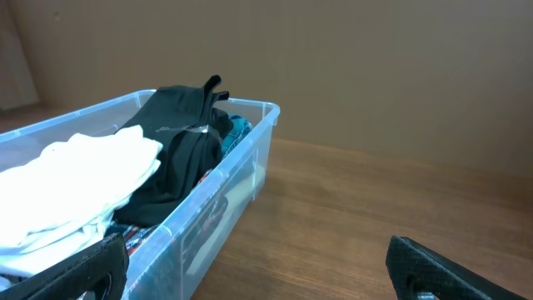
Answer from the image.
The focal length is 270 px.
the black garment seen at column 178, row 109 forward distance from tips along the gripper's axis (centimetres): 34.2
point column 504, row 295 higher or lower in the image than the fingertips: lower
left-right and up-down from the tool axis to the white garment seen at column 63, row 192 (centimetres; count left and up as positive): 18.2, -6.5
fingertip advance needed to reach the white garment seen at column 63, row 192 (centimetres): 13.1
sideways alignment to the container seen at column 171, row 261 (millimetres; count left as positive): 69
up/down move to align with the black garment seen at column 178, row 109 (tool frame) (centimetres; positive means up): -4.9
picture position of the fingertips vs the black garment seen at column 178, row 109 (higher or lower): lower
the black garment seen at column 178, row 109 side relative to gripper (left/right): left
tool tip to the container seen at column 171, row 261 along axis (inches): 2.9
